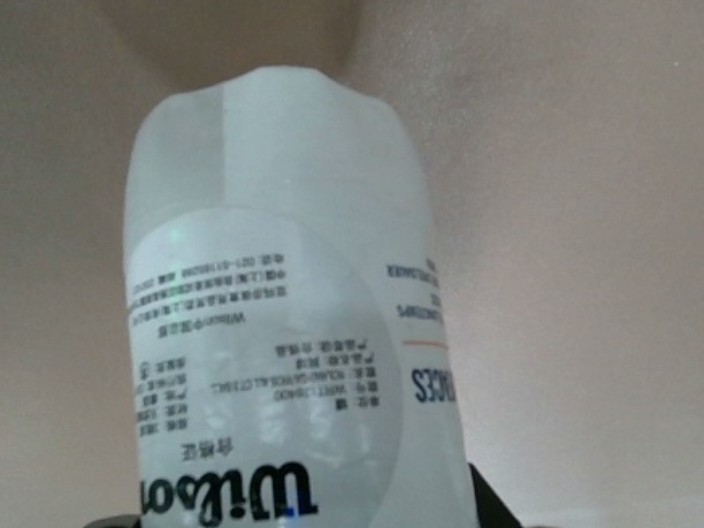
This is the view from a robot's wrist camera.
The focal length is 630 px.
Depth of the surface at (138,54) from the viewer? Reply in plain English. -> Somewhere near 185 mm.
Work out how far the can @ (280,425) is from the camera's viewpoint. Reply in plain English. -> 106 mm or so.
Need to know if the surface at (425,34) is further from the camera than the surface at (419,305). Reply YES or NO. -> YES
